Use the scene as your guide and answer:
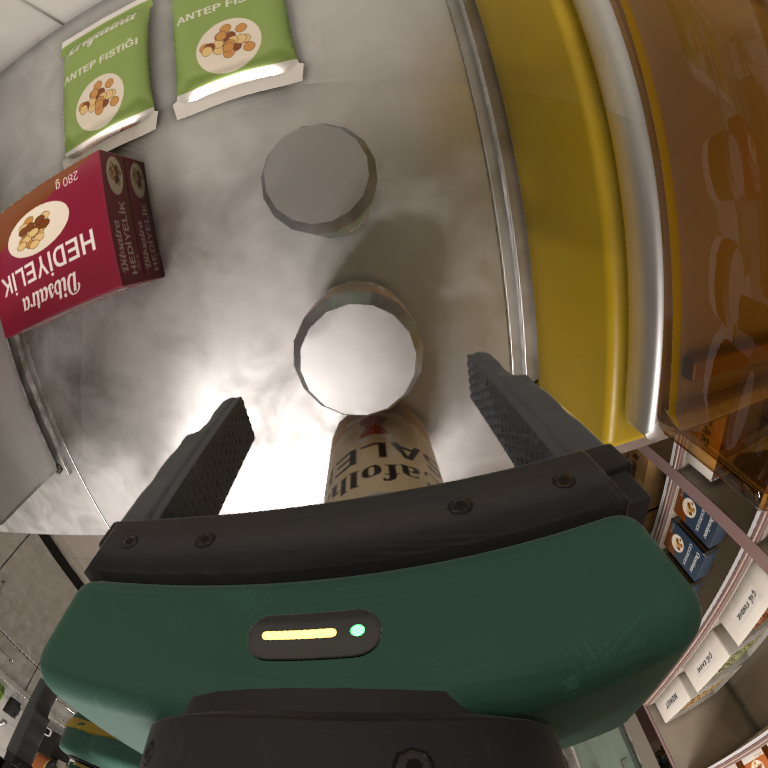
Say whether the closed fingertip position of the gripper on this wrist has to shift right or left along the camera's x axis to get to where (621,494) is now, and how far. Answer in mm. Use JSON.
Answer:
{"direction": "right", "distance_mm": 56}

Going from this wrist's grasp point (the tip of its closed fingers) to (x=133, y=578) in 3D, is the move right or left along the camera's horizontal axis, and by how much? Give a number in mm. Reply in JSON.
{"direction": "left", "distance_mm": 36}

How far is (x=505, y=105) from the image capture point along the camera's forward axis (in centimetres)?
24.3

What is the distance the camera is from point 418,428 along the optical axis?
31.6 centimetres

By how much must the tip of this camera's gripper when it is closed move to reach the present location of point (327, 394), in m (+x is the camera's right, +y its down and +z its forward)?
(-0.022, 0.000, 0.058)

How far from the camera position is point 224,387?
331mm

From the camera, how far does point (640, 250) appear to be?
0.538ft

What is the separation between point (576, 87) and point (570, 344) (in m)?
0.173

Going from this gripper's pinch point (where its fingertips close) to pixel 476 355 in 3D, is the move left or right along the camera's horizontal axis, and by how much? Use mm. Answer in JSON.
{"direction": "right", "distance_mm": 56}

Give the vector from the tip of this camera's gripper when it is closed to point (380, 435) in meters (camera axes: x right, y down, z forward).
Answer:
(0.011, 0.031, 0.095)

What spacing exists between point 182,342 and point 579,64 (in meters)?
0.364

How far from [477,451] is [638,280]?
0.235 meters

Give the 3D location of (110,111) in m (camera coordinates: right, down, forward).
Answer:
(-0.239, -0.238, 0.217)

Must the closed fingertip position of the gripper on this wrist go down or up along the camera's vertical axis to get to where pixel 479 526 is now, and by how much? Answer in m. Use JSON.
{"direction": "down", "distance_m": 0.017}

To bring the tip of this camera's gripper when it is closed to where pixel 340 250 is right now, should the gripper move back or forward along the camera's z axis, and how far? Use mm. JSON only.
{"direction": "forward", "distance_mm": 112}

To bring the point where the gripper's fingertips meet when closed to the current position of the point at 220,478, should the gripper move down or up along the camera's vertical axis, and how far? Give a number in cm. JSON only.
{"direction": "down", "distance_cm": 3.1}

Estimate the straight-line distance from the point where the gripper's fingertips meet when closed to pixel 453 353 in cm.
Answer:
16.8

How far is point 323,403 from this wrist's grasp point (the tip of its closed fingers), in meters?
0.065

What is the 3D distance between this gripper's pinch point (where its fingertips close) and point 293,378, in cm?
16.1

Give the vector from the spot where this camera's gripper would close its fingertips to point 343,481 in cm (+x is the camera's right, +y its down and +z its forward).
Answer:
(-1.3, 5.6, 5.7)
